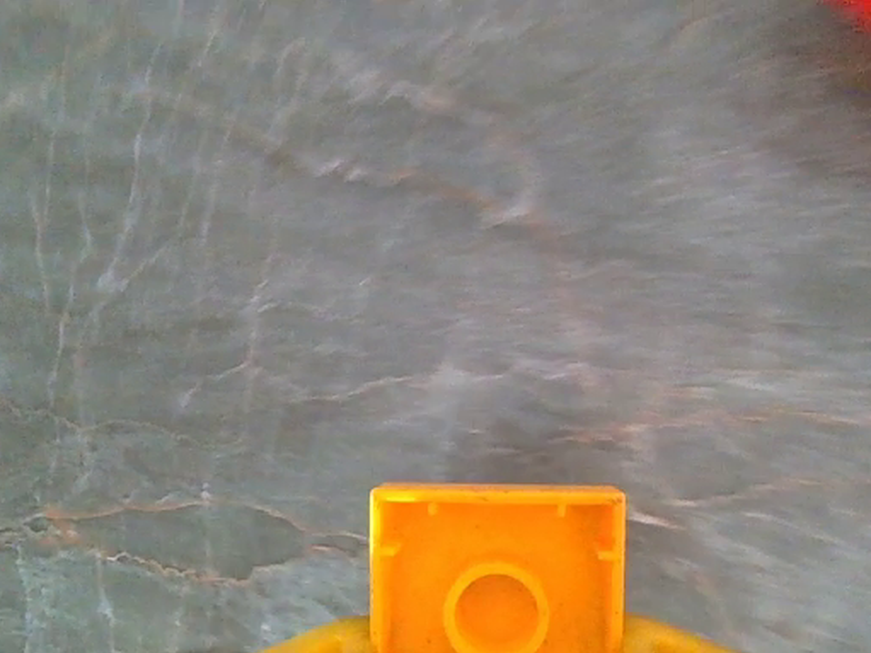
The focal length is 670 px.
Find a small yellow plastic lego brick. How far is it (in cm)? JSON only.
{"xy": [498, 582], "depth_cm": 8.2}
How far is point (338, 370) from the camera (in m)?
0.146
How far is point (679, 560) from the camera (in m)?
0.138
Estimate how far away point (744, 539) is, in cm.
13.7
